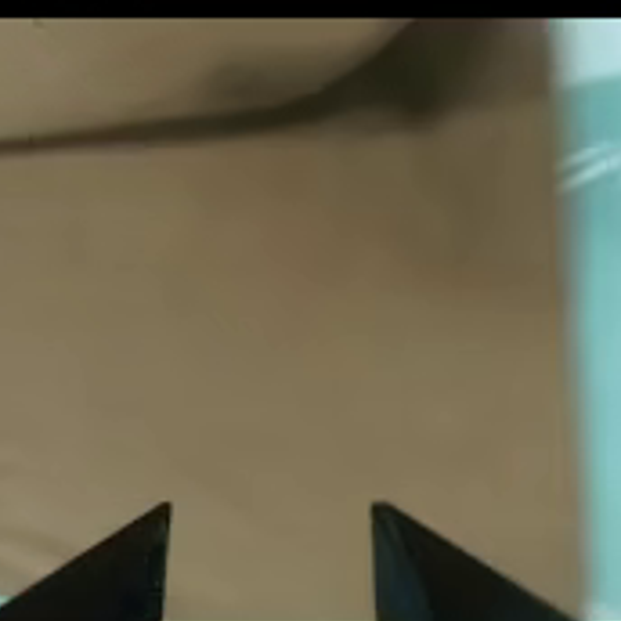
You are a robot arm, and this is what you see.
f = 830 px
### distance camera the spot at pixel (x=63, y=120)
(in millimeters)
Looks like 282 mm.

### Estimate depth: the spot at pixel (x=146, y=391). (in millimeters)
Estimated at 300 mm.

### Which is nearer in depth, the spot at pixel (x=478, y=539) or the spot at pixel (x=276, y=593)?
The spot at pixel (x=478, y=539) is closer to the camera.

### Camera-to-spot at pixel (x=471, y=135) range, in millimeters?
Its depth is about 209 mm.

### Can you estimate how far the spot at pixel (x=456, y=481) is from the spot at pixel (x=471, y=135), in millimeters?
About 97 mm, straight-line.

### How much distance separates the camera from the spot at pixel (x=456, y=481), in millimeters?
About 239 mm from the camera.

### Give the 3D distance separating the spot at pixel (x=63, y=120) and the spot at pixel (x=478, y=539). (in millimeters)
Roughly 191 mm in a straight line.

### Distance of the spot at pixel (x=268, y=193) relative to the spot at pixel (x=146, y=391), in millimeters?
It comes to 97 mm.

